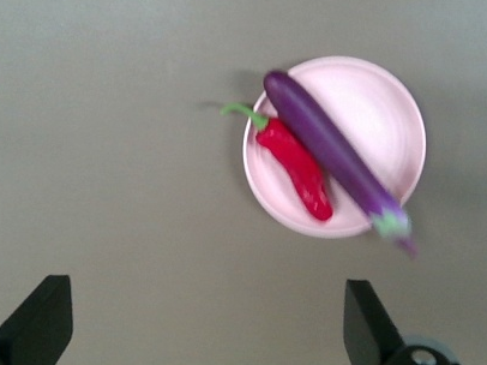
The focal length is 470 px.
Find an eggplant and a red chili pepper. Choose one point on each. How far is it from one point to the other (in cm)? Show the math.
Eggplant: at (299, 111), depth ≈ 47.4 cm
Red chili pepper: at (275, 137), depth ≈ 49.6 cm
Gap across the image ≈ 3.5 cm
Depth gap = 49.6 − 47.4 = 2.2 cm
Total distance = √(gap across the image² + depth gap²) = √(3.5² + 2.2²) = 4.1 cm
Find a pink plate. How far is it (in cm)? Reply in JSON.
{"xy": [366, 101], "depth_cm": 51.6}
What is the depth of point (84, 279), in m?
0.581
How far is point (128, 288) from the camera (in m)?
0.583
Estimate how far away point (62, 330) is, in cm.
14.4
